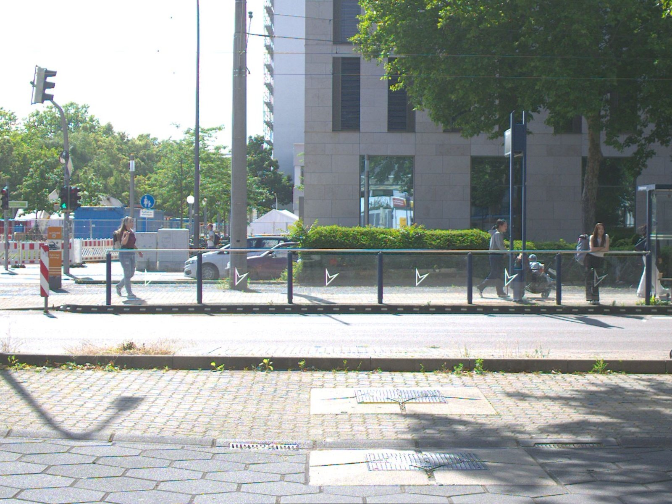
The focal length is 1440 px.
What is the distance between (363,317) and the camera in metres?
27.3

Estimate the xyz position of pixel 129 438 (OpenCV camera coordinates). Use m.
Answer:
(-1.53, 1.38, 10.71)

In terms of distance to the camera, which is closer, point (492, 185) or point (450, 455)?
point (450, 455)

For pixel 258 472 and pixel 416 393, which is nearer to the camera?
pixel 258 472

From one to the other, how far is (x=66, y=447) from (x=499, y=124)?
43.2 metres

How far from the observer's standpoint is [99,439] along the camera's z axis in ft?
34.7

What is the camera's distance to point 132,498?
8464 mm

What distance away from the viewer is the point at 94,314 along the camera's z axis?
27572 millimetres

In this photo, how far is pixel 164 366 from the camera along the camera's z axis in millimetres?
14580

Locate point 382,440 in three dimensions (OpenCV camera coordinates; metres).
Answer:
(0.36, 1.43, 10.98)

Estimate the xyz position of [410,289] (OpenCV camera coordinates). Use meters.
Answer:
(1.78, 0.90, 34.57)

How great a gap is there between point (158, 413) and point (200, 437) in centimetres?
110

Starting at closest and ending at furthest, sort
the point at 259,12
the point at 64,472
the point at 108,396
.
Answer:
the point at 64,472, the point at 108,396, the point at 259,12

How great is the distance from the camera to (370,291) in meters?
34.1

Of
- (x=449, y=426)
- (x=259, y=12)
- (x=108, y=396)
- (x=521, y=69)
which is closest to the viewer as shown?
(x=449, y=426)

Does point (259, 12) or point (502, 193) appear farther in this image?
point (502, 193)

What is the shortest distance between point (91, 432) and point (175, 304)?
17.4 m

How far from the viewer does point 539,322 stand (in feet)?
86.8

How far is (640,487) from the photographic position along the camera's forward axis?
8908mm

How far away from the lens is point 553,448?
35.0 ft

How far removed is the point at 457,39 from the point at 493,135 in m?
11.9

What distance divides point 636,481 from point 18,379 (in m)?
6.75

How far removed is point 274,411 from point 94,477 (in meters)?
3.22
